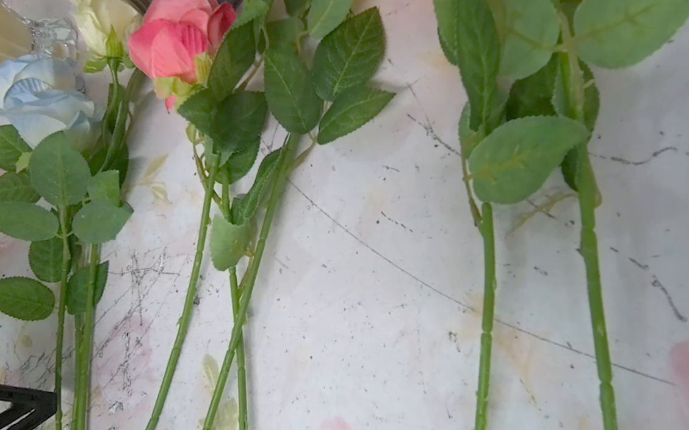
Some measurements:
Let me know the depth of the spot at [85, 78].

15.8 inches

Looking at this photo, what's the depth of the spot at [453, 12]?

6.4 inches

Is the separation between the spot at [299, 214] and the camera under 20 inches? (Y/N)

Y

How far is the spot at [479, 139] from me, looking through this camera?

7.9 inches

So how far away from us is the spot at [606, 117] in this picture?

7.8 inches

